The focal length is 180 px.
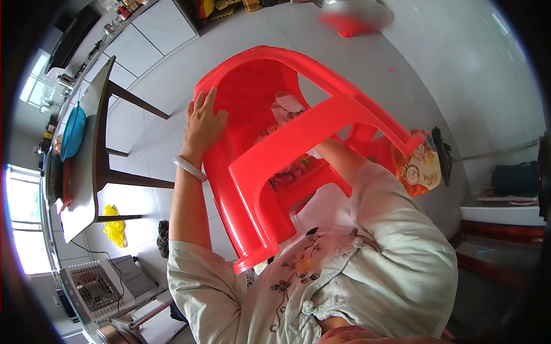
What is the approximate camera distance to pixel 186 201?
0.245m

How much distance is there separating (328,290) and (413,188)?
1.969ft

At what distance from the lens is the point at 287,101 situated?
549mm

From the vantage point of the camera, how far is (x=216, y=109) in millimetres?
556

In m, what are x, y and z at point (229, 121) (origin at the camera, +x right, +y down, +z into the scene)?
(-0.180, -0.191, 0.587)

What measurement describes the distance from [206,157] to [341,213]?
44.5 centimetres

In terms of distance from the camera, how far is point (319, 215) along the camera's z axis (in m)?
0.575

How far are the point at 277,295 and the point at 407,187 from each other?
62.1 cm

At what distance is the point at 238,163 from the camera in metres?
0.244

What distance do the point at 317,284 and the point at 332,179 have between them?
0.393 meters

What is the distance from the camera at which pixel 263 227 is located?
0.210 metres

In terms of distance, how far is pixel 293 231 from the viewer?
1.800 feet

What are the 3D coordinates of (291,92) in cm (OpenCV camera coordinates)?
(3.6, -27.0, 53.3)

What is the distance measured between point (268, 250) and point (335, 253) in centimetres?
11.3

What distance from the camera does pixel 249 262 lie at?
0.663 ft

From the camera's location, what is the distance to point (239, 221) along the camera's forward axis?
0.242m

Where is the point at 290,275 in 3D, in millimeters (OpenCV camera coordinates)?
(16, 174, 275)
